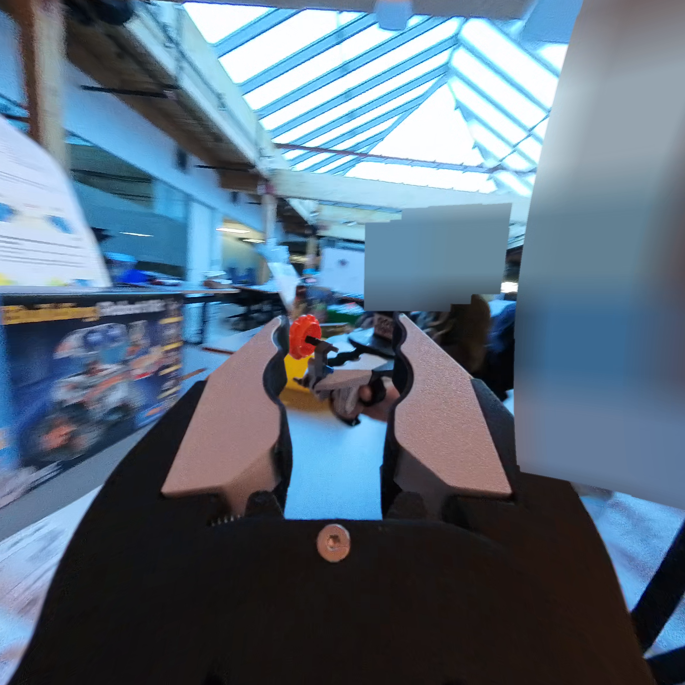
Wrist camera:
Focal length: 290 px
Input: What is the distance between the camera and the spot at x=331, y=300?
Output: 67.9 in.
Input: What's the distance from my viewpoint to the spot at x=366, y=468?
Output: 18.0 in.
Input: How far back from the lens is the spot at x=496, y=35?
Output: 172.4 in.
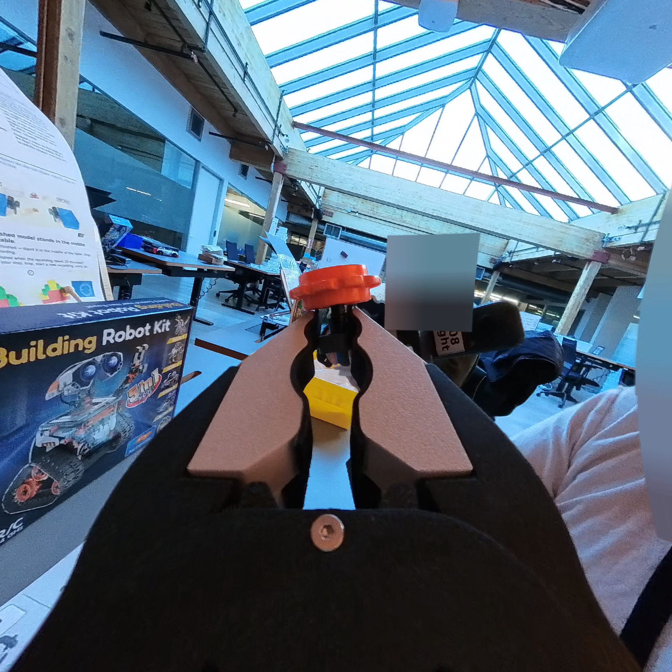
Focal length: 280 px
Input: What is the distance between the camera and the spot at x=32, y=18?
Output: 111.0 in.
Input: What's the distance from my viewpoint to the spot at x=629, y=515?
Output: 10.5 in.
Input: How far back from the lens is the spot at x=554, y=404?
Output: 177.8 in.
